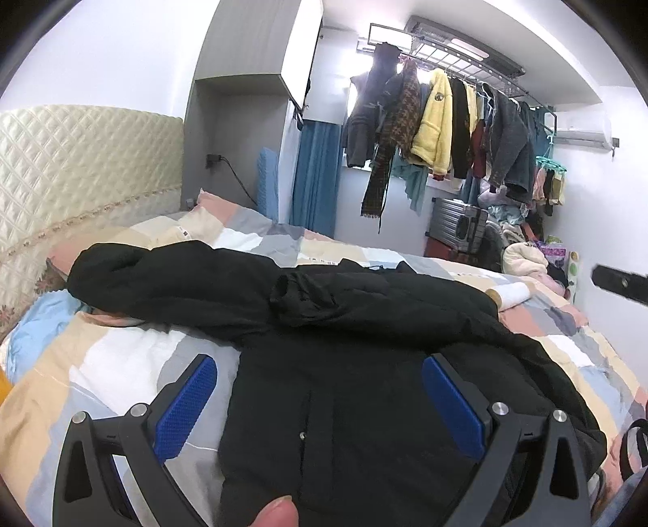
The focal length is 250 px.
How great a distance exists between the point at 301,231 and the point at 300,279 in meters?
0.651

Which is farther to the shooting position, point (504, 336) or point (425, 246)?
point (425, 246)

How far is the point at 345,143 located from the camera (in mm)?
1727

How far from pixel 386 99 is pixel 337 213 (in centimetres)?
125.2

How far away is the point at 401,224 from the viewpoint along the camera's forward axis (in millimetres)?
2363

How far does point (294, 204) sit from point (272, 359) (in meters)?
2.016

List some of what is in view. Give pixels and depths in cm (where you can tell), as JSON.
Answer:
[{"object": "patchwork bed", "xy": [121, 365], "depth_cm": 26.0}, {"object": "silver suitcase", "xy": [457, 226], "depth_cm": 183.2}, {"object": "quilted headboard", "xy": [81, 161]}]

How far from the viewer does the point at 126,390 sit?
0.228 metres

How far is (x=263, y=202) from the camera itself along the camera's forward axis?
1.092 m

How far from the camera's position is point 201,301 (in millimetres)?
381

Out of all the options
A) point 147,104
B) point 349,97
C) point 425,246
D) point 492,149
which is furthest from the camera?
point 425,246

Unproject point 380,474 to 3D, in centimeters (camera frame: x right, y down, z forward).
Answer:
(5.5, 18.0, 17.9)

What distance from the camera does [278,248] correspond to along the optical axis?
793mm

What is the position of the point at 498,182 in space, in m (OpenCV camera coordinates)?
(1.212, -0.686, 1.295)

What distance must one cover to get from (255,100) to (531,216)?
2.405 meters

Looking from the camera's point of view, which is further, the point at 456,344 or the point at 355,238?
the point at 355,238

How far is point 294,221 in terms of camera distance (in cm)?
222.2

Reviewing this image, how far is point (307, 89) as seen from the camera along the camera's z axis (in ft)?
5.232
